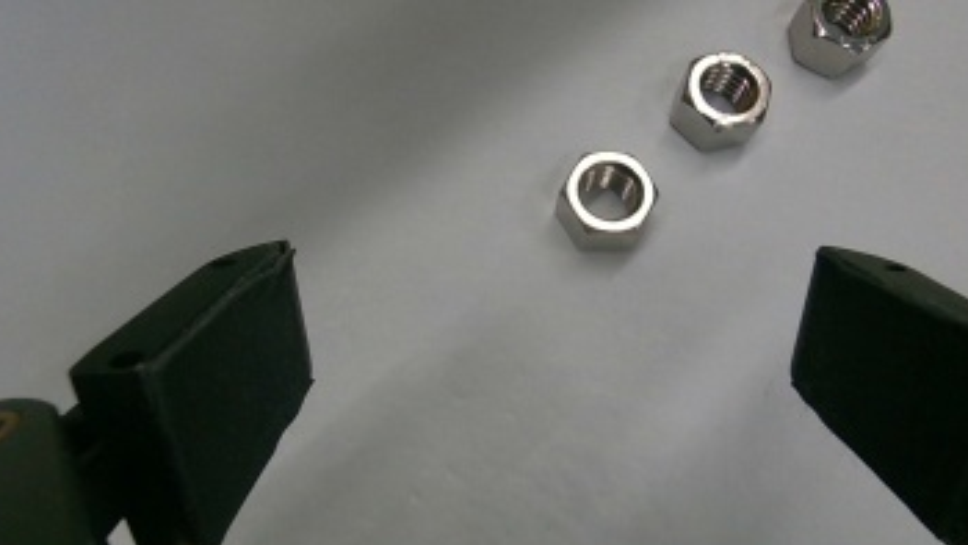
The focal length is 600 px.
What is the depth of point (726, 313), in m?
0.146
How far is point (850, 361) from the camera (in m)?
0.087
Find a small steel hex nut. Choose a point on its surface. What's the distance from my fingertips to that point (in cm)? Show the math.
Where the fingertips would meet: at (543, 306), depth ≈ 10.8 cm
Small steel hex nut: at (609, 172), depth ≈ 14.4 cm
Ahead = object depth − fingertip depth = 14.4 − 10.8 = 3.6 cm
Right of the fingertips ≈ 1.7 cm
Down from the fingertips ≈ -3.4 cm
Total distance = √(ahead² + right² + down²) = √(3.6² + 1.7² + (-3.4)²) = 5.2 cm
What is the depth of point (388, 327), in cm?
14.2
